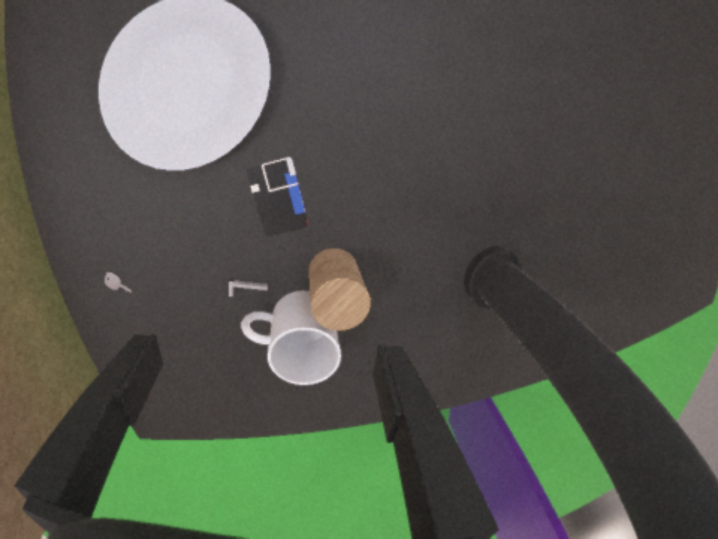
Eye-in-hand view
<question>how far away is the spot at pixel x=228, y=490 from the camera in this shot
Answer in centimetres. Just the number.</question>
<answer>183.4</answer>
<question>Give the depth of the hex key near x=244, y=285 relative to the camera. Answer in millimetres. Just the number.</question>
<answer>413</answer>
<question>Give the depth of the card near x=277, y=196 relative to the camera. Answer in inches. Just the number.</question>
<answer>15.1</answer>
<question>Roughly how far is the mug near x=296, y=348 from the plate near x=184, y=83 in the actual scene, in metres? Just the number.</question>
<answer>0.363</answer>
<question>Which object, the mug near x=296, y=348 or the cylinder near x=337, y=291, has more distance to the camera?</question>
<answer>mug</answer>
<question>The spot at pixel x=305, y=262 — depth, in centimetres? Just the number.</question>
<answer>42.3</answer>
